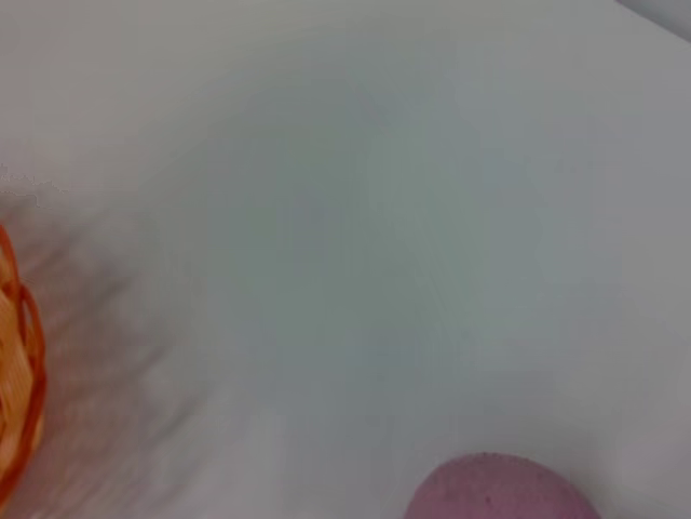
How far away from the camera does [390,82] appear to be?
309mm

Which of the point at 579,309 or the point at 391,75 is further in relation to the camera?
the point at 391,75

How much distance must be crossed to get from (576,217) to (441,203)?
5.5cm

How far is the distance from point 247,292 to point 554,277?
0.121 meters

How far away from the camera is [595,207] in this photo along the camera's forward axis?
0.899ft

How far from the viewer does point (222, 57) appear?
31.8 centimetres

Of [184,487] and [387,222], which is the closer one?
[184,487]

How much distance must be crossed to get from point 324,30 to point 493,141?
104 mm

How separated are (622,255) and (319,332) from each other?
12.5cm

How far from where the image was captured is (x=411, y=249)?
266 millimetres

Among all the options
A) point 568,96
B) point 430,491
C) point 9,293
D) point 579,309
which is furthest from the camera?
point 568,96

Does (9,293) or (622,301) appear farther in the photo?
(622,301)

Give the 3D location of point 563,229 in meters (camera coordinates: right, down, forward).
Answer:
(0.086, -0.013, 0.269)

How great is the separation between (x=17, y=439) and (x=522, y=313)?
0.581 feet

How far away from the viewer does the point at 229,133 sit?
0.296 metres

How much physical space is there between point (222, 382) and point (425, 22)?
20.3 centimetres

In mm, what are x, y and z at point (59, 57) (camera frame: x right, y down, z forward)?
(-141, -98, 319)

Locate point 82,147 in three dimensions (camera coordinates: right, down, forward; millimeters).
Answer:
(-120, -50, 293)

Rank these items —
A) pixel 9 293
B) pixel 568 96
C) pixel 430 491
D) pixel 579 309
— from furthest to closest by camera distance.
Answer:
pixel 568 96 → pixel 579 309 → pixel 9 293 → pixel 430 491

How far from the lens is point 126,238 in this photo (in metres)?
0.271

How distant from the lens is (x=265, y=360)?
0.244 metres

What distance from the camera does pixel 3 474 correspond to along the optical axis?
7.52 inches

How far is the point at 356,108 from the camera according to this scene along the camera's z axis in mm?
302
